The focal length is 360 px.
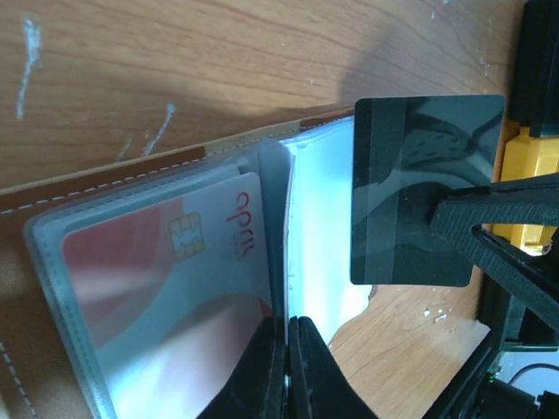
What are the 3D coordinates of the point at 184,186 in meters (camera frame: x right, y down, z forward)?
(-0.024, -0.006, 0.088)

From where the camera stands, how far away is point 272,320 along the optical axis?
0.09 meters

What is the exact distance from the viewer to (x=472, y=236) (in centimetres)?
14.2

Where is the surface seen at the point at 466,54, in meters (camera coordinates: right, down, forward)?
(0.123, -0.102, 0.232)

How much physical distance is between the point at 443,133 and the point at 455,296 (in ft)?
0.82

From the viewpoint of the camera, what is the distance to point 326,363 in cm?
6.8

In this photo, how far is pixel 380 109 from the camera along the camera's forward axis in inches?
5.38

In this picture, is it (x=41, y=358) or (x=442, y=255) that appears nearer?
(x=41, y=358)

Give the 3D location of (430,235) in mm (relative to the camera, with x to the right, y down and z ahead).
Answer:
(65, 11, 153)

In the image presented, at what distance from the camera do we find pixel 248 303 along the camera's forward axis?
11.1cm

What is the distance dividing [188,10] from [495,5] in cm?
25.7

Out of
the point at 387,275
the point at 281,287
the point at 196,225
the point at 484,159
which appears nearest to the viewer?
the point at 196,225

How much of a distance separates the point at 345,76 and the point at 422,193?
0.188ft

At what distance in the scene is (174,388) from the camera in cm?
9.9

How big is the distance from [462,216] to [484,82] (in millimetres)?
182

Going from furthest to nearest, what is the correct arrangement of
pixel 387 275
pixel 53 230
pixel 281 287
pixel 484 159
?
pixel 387 275 > pixel 484 159 > pixel 281 287 > pixel 53 230

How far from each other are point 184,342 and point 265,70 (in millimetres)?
85

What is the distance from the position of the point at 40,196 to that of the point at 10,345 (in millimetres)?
33

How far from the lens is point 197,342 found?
101mm

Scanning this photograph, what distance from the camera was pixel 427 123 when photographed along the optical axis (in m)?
0.14

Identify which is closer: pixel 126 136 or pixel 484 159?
pixel 126 136

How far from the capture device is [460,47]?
0.728 ft
